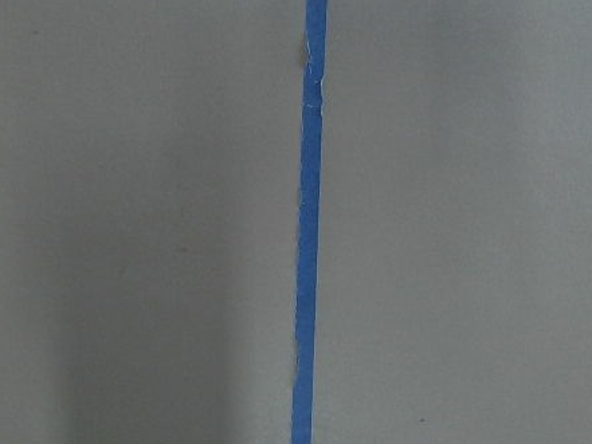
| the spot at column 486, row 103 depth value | 306 mm. |
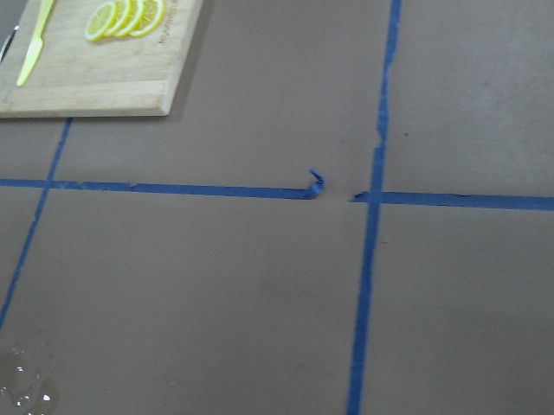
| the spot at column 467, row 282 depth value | 289 mm. |
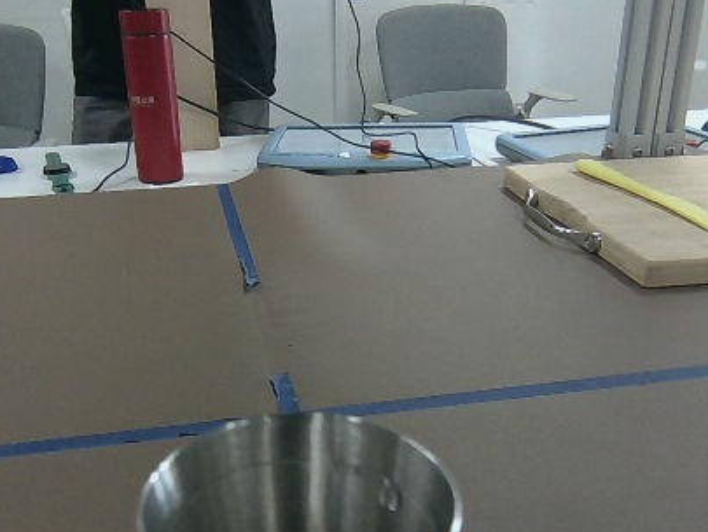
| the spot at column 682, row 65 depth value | 751 mm. |
